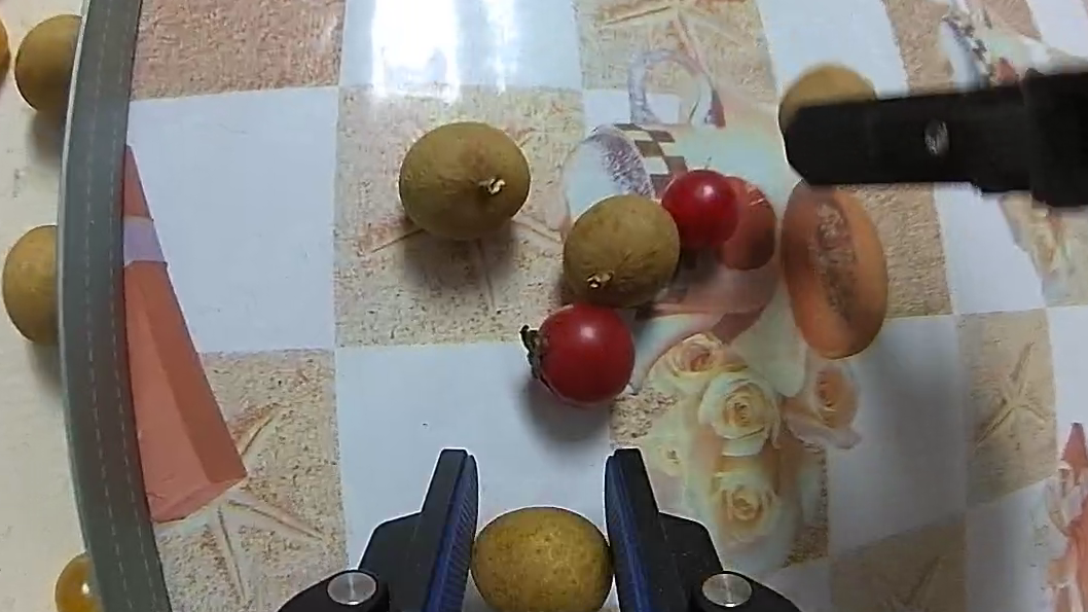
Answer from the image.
Check whether the width of the red tomato at [584, 343] is under 1.1 cm. Write 1 for yes and 0 for no. -> 0
